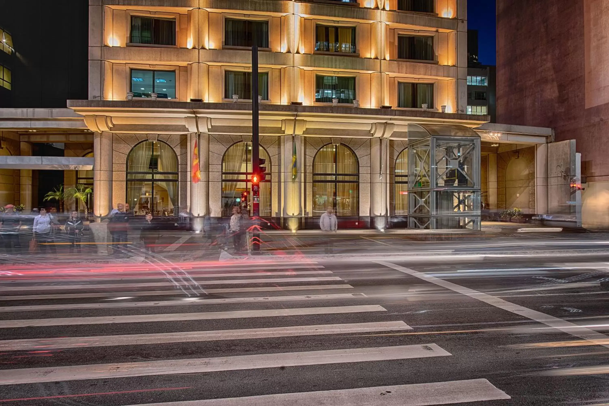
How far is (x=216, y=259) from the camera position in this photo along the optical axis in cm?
1366

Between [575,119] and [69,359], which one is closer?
[69,359]

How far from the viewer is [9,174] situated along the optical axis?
2647 centimetres

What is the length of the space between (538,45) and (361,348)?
1592 inches

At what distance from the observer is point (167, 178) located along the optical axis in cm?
2423

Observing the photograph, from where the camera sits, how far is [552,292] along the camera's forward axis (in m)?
8.55

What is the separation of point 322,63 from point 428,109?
26.0 feet

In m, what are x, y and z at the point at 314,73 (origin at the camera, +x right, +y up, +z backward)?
(0.62, 8.33, -25.27)

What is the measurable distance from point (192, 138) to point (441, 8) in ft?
62.0

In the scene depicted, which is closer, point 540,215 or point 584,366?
point 584,366

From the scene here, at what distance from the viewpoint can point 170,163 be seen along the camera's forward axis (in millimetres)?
24312

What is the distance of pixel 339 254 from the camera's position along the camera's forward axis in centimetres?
1431

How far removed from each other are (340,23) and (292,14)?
127 inches

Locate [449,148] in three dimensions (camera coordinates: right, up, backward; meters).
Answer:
(7.83, 2.94, -21.22)

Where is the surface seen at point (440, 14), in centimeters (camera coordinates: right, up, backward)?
(926, 1293, -2695)

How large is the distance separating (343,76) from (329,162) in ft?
18.7

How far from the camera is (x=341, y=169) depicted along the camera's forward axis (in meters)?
25.9

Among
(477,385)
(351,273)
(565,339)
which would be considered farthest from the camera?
(351,273)

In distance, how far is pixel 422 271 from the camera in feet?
36.8

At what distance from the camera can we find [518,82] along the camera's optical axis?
38.9 meters

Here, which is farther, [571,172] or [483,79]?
[483,79]

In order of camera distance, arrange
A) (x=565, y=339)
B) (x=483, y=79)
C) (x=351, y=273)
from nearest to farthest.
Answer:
(x=565, y=339) → (x=351, y=273) → (x=483, y=79)

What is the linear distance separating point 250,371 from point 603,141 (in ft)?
114
